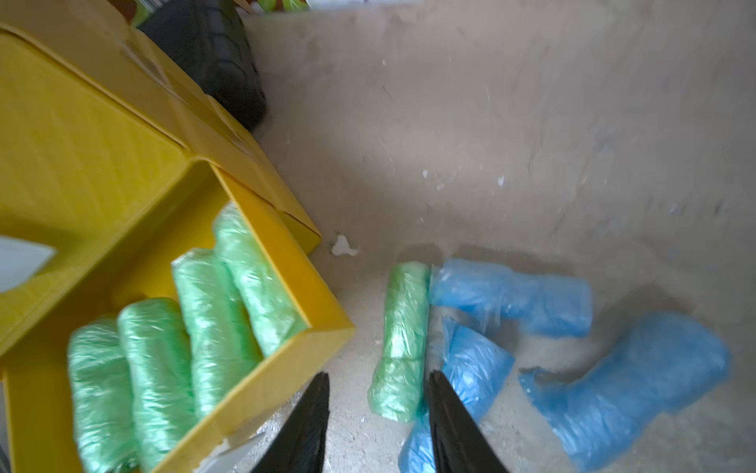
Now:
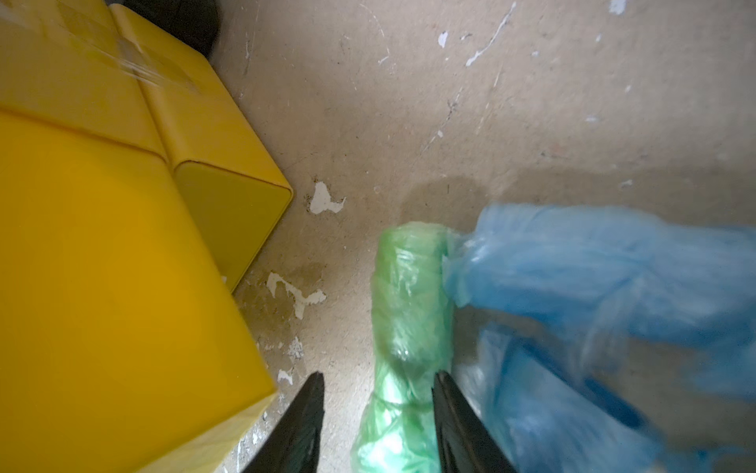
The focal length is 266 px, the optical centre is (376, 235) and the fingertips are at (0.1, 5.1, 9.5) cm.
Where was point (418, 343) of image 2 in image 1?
[413, 323]
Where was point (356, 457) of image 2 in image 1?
[370, 395]
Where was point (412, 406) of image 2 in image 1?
[407, 359]
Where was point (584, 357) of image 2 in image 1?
[486, 323]
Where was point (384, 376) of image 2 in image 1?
[391, 344]
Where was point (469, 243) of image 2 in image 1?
[441, 271]
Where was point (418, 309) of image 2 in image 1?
[414, 305]
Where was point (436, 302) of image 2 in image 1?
[422, 302]
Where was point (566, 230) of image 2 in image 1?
[479, 270]
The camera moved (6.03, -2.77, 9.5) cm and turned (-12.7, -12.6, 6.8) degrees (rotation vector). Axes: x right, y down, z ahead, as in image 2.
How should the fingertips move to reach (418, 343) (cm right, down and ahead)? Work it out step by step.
Same point in image 1: (413, 323)
Lens distortion: small
With the camera's turn undone = (413, 323) rotated by (12.7, 12.6, -6.8) degrees = (479, 256)
Parallax in y = 256 - 343 = -87 px
Pixels from centre = 256 - 235 = 21 px
Depth = (focal length * move down - pixels from centre * move ahead) / parallax = (266 * (-2.77) - 21 * 9.5) / (-87) = (-736.82 - 199.5) / (-87) = -936.32 / (-87) = 10.8 cm
Right of the camera: about 1.7 cm
Down from the camera: about 4.1 cm
Offset = (right, down, depth) - fingertips = (1.7, 4.1, 10.8) - (0.1, 5.1, 9.5) = (1.6, -1.0, 1.3) cm
Between the fingers? no
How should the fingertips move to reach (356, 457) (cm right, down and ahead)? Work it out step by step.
Same point in image 1: (370, 395)
Lens distortion: small
With the camera's turn undone = (370, 395) rotated by (12.7, 12.6, -6.8) degrees = (441, 322)
Parallax in y = 322 - 457 = -135 px
Pixels from centre = 322 - 235 = 87 px
Depth = (focal length * move down - pixels from centre * move ahead) / parallax = (266 * (-2.77) - 87 * 9.5) / (-135) = (-736.82 - 826.5) / (-135) = -1563.32 / (-135) = 11.6 cm
Right of the camera: about -0.9 cm
Down from the camera: about 9.0 cm
Offset = (right, down, depth) - fingertips = (-0.9, 9.0, 11.6) - (0.1, 5.1, 9.5) = (-1.0, 3.9, 2.1) cm
Between the fingers? no
